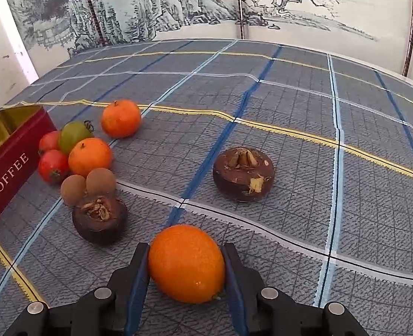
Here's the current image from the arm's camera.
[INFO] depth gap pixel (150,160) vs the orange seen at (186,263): 3.7 inches
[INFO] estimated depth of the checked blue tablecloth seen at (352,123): 8.4 inches
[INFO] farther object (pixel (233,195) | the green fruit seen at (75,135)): the green fruit seen at (75,135)
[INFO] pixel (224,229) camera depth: 5.5 inches
